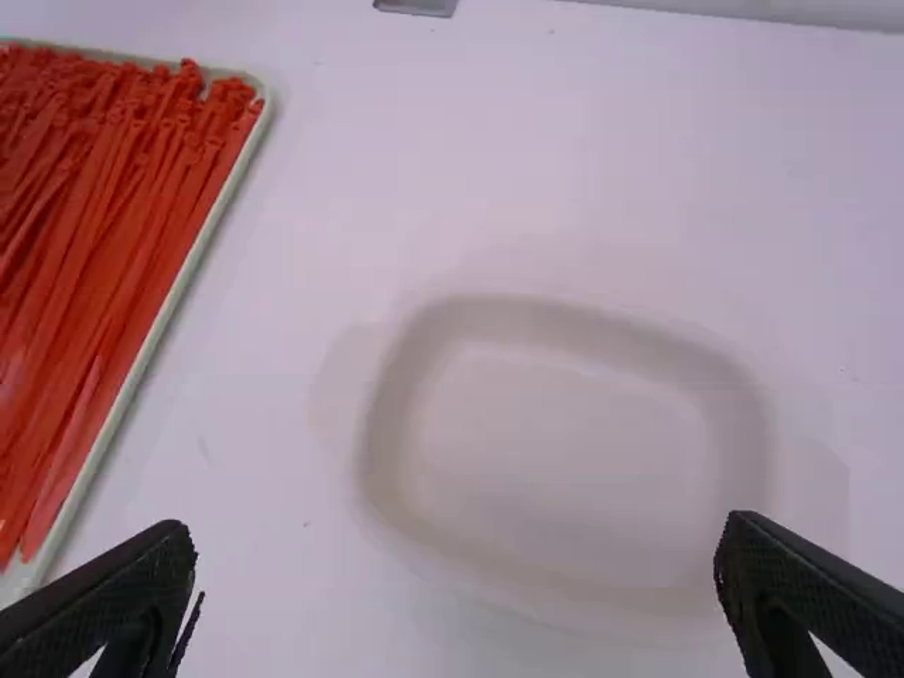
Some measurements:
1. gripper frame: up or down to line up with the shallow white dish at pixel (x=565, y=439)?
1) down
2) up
1)
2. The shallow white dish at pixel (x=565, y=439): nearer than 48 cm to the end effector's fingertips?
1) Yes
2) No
1)
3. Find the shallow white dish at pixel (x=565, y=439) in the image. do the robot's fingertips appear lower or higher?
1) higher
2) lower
2)
